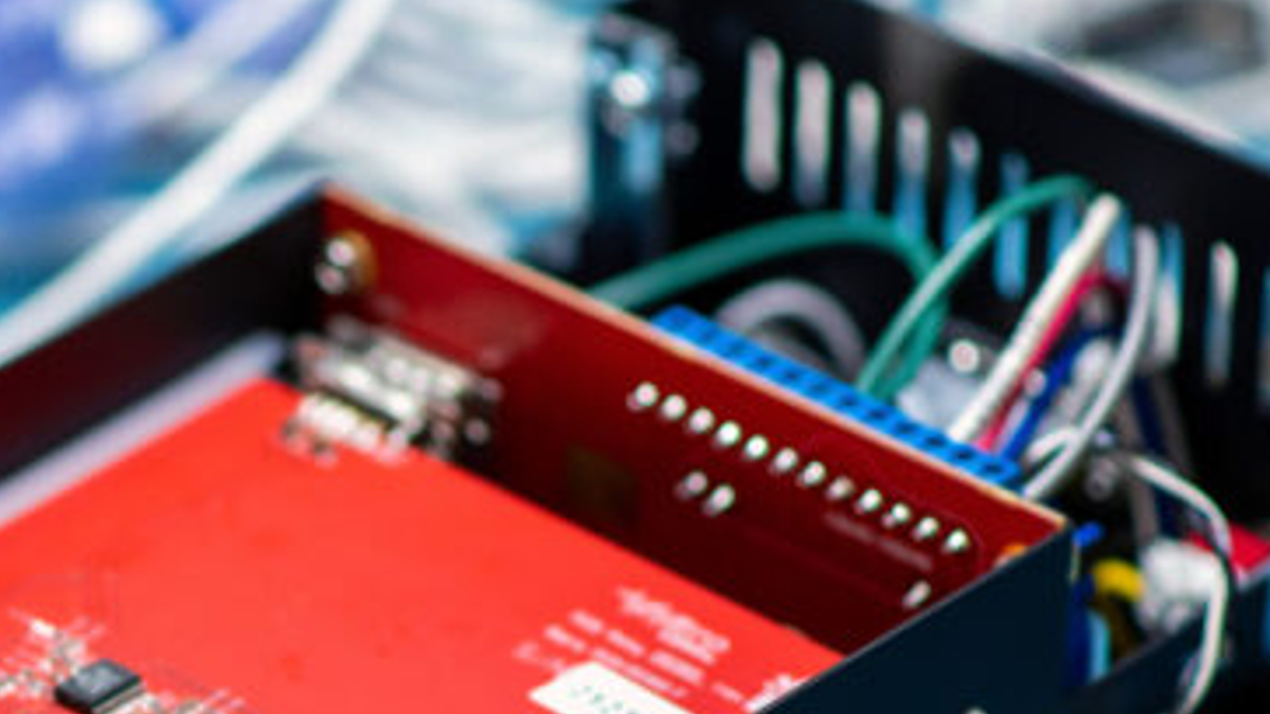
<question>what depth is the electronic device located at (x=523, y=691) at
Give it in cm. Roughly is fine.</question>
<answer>It's 88 cm away.</answer>
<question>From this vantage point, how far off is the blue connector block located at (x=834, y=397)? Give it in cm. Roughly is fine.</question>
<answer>Roughly 90 cm from the viewpoint.</answer>
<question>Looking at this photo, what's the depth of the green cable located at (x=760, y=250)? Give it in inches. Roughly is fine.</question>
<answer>39 in or so.</answer>
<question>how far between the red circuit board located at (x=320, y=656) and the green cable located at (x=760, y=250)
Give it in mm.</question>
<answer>It comes to 157 mm.</answer>
